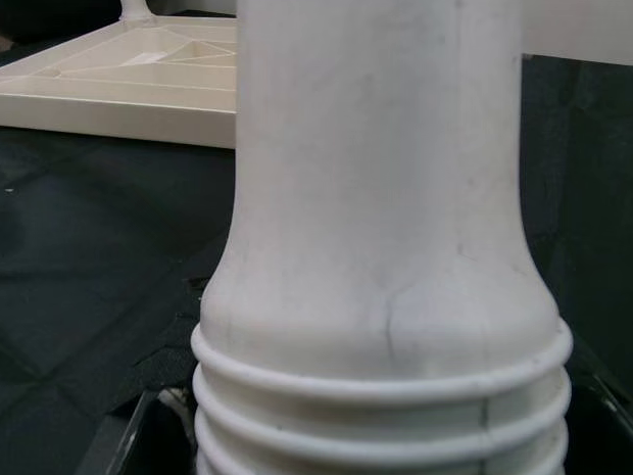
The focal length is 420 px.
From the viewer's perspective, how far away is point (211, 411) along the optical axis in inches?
2.35

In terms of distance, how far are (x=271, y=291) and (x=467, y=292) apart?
0.088 ft

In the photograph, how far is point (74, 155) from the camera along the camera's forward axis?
0.363 m

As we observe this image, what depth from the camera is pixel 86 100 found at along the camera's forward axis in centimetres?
37.1

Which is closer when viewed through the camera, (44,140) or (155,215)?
(155,215)

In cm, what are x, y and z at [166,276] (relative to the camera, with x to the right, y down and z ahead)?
(-8.8, 2.3, 24.3)

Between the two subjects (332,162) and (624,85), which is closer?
(332,162)

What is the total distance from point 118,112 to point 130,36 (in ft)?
0.832

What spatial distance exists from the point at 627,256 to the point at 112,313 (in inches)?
11.60

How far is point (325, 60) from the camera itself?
0.055 m

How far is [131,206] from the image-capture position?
0.985ft

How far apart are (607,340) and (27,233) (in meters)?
0.349

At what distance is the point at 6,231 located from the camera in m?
0.280

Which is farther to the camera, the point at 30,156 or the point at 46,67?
the point at 46,67

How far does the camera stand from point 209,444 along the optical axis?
2.42 inches

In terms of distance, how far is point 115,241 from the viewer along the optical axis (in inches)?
10.62

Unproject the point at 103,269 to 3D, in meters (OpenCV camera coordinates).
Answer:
(-0.129, 0.019, 0.249)

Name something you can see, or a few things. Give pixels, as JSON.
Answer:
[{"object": "ribbed threads", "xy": [381, 412]}]
